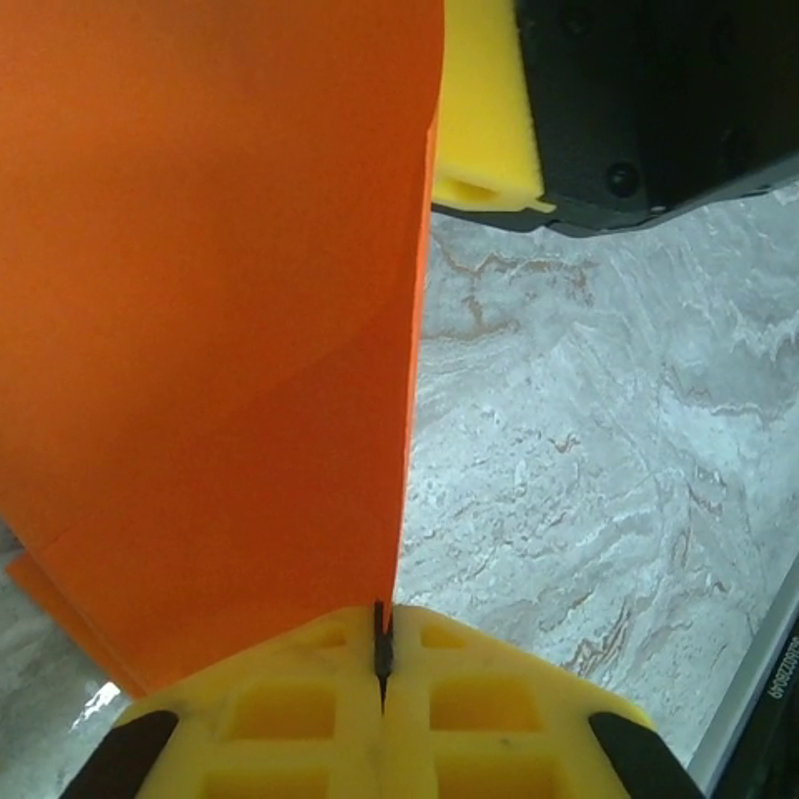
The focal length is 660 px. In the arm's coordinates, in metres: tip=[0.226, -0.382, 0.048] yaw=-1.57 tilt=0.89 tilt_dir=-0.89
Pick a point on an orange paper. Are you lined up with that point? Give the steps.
Orange paper: at (129, 223)
Going straight down, the gripper lands at: (315, 624)
Gap right in the picture: about -0.030 m
Gap up in the picture: about 0.059 m
Picture right, in the arm's axes = (cos(yaw), sin(yaw)) = (cos(-1.57), sin(-1.57)) = (0.001, -1.000)
Picture up, in the arm's axes = (-sin(yaw), cos(yaw)) = (1.000, 0.001)
Move = gap right * picture right + gap up * picture up = -0.030 * (0.001, -1.000) + 0.059 * (1.000, 0.001) = (0.059, 0.030) m
Target = tip + move = (0.226, -0.382) + (0.059, 0.030) = (0.285, -0.352) m
Length of the move = sqrt(0.059^2 + 0.030^2) = 0.066 m
Lined up (within 0.02 m)? 0.066 >= 0.02, so no
